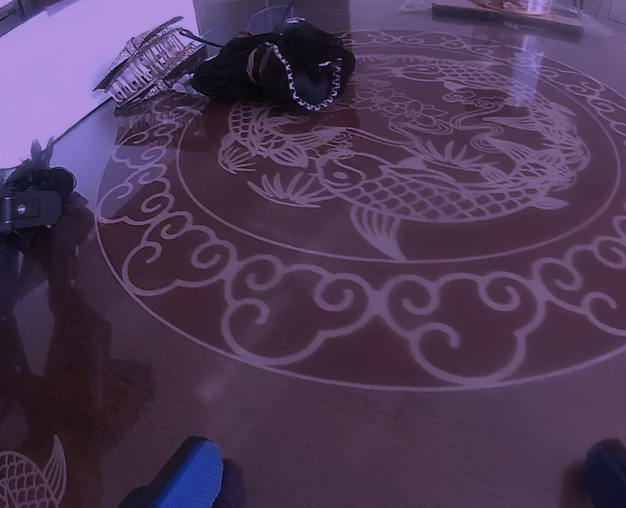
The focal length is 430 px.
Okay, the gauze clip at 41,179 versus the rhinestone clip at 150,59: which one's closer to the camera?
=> Looks like the gauze clip.
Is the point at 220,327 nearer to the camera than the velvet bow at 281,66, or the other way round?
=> The point at 220,327 is the nearer one.
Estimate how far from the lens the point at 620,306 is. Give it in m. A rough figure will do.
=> 0.12 m, roughly.
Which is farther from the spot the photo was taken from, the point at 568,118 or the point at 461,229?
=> The point at 568,118 is further.
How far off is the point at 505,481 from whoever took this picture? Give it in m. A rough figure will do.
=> About 0.09 m from the camera.
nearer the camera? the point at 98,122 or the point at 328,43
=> The point at 328,43 is in front.
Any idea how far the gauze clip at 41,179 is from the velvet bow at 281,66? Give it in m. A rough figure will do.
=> I'd say 0.15 m.
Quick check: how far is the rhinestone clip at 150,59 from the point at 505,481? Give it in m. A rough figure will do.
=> My estimate is 0.34 m.
